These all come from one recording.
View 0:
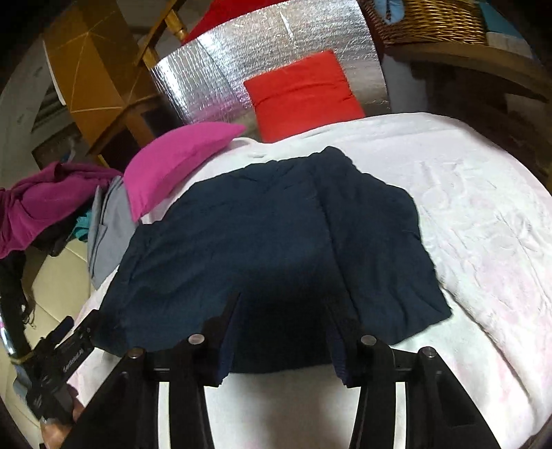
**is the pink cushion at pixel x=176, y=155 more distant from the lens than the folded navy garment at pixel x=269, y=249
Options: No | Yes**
Yes

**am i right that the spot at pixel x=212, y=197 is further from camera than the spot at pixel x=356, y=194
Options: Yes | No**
Yes

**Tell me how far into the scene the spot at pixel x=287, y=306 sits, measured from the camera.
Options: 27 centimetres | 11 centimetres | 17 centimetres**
17 centimetres

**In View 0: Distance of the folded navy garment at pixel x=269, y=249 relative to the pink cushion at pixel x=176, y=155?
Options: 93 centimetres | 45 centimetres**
45 centimetres

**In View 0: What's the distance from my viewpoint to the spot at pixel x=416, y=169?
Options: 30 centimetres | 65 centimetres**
30 centimetres

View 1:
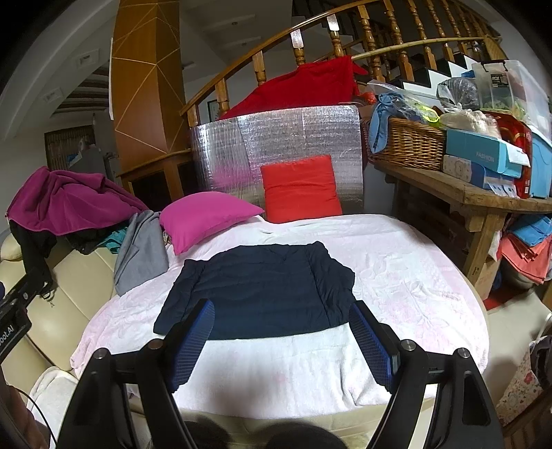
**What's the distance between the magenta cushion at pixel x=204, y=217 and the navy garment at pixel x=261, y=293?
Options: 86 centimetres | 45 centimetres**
45 centimetres

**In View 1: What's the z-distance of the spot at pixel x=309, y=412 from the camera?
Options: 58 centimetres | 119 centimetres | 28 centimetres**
28 centimetres

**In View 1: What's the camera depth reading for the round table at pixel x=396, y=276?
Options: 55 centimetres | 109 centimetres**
55 centimetres

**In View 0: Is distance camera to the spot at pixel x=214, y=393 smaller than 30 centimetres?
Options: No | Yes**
Yes

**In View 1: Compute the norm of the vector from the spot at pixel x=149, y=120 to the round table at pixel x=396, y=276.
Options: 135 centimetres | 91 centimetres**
135 centimetres

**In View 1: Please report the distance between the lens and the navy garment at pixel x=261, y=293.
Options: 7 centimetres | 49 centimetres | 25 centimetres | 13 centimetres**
49 centimetres

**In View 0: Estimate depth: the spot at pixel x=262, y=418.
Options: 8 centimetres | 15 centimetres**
15 centimetres

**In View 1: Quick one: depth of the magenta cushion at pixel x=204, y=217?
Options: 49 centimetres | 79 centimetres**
79 centimetres

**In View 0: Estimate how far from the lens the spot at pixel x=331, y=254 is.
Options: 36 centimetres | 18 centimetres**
18 centimetres

